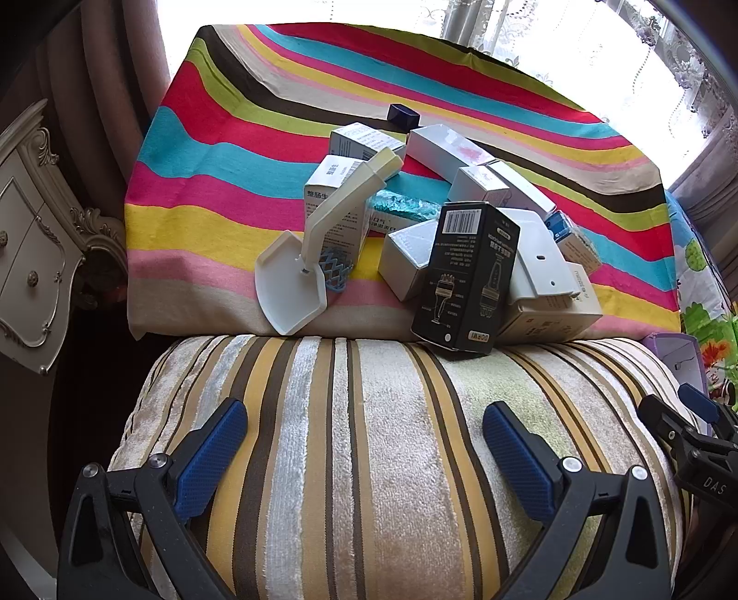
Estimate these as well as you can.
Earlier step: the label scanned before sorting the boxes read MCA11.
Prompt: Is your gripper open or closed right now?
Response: It is open.

Prompt: depth of the black box seen at [466, 277]
Response: 0.142 m.

Prompt: Checking: how far is point [205, 383] from my camera right now?
Response: It's roughly 0.124 m from the lens.

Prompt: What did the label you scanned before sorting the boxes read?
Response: The scanned label read MCA11.

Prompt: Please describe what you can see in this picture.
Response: A pile of small boxes and a white scoop-like plastic item sit on a brightly striped cloth in front of a window, with a striped cushioned surface and black gripper jaws with blue pads in the foreground.

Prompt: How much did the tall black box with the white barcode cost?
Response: Can't tell from the photo.

